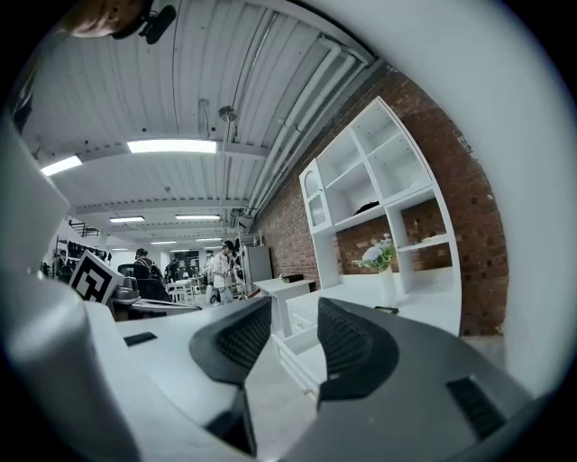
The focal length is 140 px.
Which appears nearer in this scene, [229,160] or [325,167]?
[325,167]

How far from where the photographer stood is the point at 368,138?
0.84m

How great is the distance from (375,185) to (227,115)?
1433mm

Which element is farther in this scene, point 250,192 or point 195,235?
point 195,235

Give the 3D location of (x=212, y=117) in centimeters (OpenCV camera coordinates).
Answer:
(-98.1, -143.2, 126.9)

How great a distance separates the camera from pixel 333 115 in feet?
4.03

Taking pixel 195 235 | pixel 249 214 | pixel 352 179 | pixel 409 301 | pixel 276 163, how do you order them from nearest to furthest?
pixel 409 301, pixel 352 179, pixel 276 163, pixel 249 214, pixel 195 235

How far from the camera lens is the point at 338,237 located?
1.32 m

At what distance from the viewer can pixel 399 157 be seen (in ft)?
2.23

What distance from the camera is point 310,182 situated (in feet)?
3.92

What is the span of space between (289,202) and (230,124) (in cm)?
145.1

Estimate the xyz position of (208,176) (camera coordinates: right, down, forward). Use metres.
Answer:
(-1.610, -1.094, 2.337)

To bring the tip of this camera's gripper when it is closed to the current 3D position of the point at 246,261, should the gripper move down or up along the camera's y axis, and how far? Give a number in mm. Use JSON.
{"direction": "down", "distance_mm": 576}

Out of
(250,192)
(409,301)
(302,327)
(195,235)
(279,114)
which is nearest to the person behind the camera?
(409,301)

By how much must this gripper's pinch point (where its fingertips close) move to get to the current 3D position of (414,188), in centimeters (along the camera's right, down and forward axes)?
(58.6, -25.8, 38.5)

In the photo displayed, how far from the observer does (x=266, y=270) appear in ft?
9.48

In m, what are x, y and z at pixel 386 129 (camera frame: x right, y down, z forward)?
(0.693, -0.742, 0.725)

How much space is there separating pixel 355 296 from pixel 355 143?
98.7 cm

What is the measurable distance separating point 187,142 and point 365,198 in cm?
193.4

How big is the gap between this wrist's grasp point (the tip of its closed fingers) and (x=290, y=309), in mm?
945

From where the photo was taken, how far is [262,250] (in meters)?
2.98

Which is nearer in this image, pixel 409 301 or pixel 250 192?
pixel 409 301

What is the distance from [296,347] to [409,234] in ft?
3.11

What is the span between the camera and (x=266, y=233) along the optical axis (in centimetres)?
330.7

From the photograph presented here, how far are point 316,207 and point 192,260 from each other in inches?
182.73

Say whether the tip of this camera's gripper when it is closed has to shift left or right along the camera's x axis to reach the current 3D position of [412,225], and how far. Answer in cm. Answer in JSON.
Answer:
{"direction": "right", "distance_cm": 80.4}

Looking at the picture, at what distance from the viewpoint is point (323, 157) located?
1.07m
